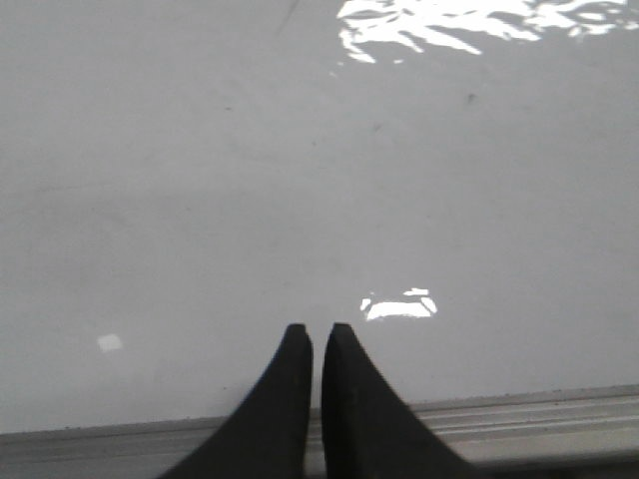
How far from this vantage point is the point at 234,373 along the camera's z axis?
159 millimetres

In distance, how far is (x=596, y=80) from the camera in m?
0.161

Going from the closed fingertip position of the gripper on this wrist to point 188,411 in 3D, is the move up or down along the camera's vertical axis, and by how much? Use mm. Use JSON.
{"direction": "down", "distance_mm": 29}

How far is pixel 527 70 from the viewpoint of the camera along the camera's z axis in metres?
0.162

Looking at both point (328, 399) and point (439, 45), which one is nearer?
point (328, 399)

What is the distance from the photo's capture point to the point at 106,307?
0.161m

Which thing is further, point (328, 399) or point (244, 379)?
point (244, 379)

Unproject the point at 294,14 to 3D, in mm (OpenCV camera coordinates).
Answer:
(-9, -70, 168)

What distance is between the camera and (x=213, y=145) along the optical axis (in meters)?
0.165

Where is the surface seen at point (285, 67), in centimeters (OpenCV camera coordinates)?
(-1.2, -5.1, 16.6)

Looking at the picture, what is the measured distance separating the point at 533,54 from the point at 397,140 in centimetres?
5.2

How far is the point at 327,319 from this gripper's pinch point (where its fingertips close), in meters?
0.044

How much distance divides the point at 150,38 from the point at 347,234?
0.094 m

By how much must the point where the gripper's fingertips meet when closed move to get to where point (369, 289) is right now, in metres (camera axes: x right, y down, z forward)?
(0.017, -0.010, 0.043)

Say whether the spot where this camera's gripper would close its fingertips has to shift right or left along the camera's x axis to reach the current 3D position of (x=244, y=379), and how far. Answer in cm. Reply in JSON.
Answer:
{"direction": "left", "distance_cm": 2.4}

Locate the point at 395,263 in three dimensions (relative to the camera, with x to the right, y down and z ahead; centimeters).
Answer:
(2.5, 1.4, 15.9)

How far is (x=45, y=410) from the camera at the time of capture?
159mm

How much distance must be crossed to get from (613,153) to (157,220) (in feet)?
0.489

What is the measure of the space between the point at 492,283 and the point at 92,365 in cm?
13.1

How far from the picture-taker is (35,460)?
0.157m

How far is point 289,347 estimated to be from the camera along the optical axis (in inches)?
3.85

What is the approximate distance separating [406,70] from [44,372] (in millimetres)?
154

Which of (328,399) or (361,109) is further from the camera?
(361,109)

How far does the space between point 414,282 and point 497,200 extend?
0.124ft

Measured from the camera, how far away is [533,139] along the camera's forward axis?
0.160 metres
